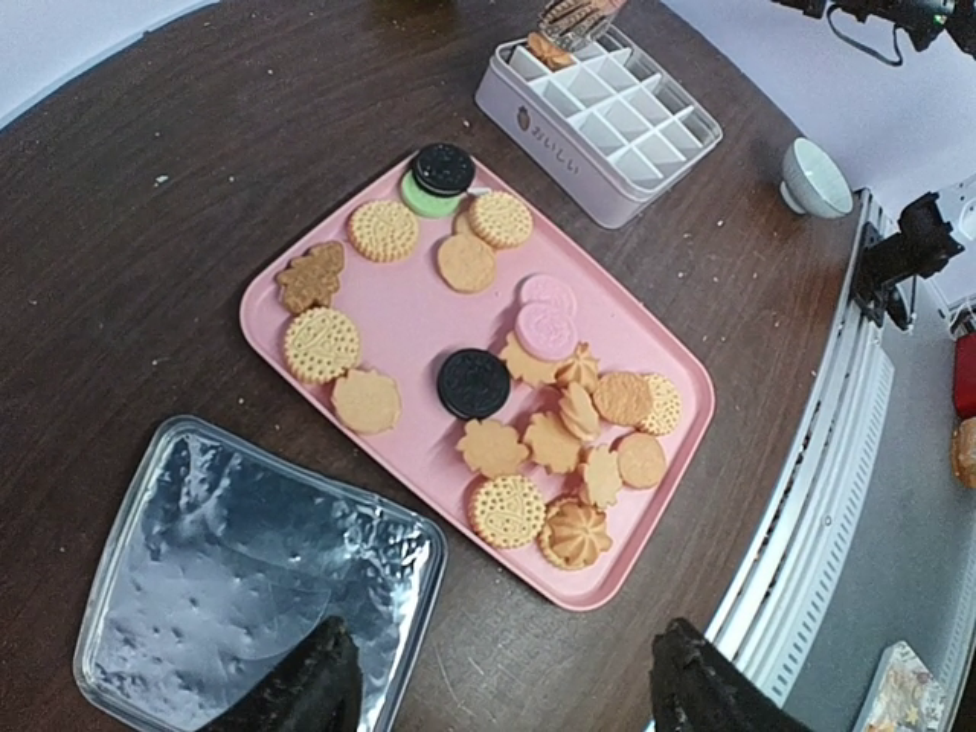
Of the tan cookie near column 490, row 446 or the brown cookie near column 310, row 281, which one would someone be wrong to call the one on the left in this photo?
the tan cookie
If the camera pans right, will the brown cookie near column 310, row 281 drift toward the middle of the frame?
no
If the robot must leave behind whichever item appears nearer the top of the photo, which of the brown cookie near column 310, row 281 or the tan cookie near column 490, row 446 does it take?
the tan cookie
